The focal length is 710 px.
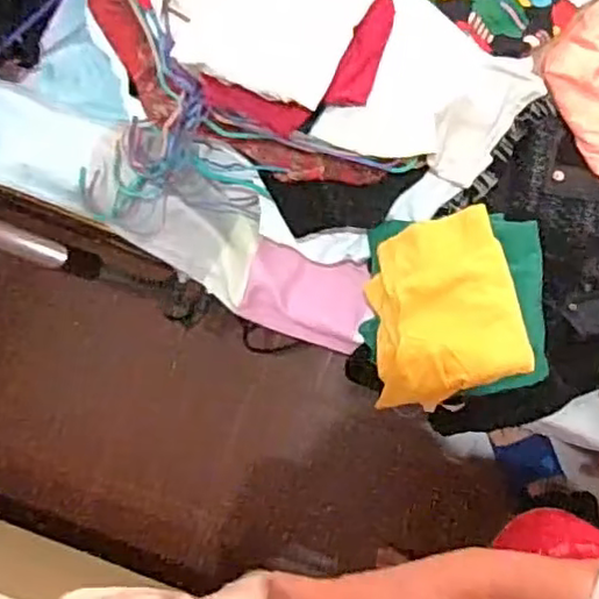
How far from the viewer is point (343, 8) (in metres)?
0.668

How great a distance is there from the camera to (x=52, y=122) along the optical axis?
847 mm

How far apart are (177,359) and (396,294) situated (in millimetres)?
683

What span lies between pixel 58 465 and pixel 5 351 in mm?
216

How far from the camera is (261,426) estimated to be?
1.274 m

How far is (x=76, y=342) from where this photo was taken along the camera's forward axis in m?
1.333

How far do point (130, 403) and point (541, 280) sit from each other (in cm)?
83.4

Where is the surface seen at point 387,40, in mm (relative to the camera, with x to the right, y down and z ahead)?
(90, -252, 692)

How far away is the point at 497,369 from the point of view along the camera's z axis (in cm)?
65.8

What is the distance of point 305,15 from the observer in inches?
26.87

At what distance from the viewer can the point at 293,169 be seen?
29.13 inches

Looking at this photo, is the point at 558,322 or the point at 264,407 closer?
the point at 558,322

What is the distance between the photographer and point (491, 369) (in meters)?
0.657

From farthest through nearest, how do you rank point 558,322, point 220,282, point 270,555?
point 270,555
point 220,282
point 558,322

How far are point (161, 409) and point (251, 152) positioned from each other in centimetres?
64.9

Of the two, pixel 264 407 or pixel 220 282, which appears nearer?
pixel 220 282

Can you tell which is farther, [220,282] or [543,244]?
[220,282]

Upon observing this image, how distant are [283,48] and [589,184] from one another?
1.119 feet

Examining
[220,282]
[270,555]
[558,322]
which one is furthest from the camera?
[270,555]

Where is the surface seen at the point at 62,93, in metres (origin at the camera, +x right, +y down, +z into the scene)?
(-0.259, -0.234, 0.888)

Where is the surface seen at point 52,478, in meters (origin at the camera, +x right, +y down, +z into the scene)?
(-0.404, 0.309, 1.316)

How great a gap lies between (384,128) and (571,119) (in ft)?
0.718

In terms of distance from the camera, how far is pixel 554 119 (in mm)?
738
